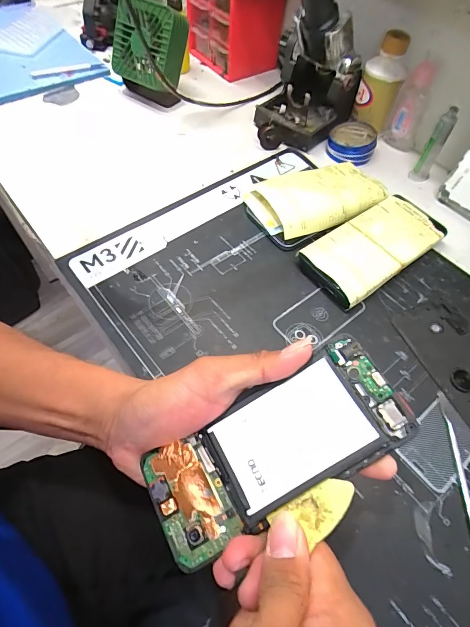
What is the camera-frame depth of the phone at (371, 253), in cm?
39.0
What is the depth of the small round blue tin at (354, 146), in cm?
50.1
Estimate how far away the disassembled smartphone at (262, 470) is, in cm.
22.0
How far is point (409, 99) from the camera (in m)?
0.473
